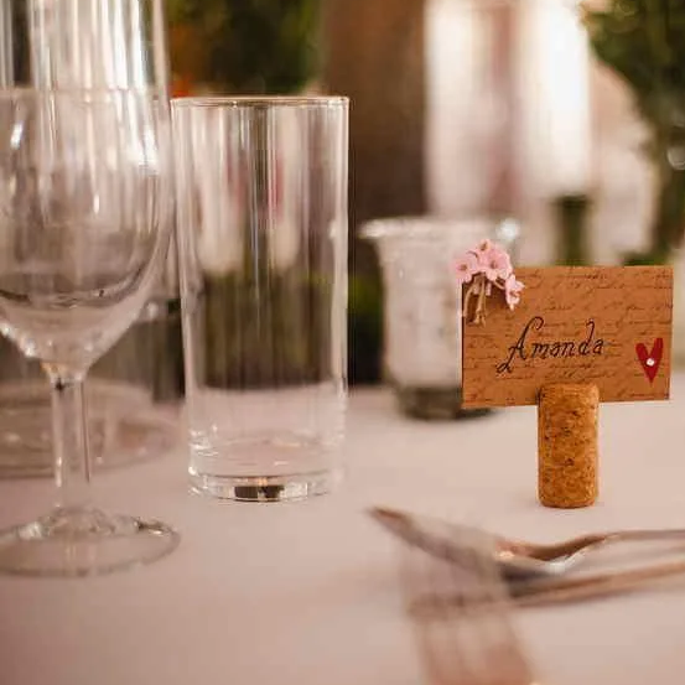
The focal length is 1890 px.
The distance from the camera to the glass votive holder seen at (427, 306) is 85 centimetres.
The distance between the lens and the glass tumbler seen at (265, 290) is 76 centimetres.
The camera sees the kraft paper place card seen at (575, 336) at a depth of 72 centimetres.
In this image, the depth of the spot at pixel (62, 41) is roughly 78 centimetres.
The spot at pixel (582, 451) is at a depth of 72 centimetres.
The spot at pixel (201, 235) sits 74 centimetres from the camera.
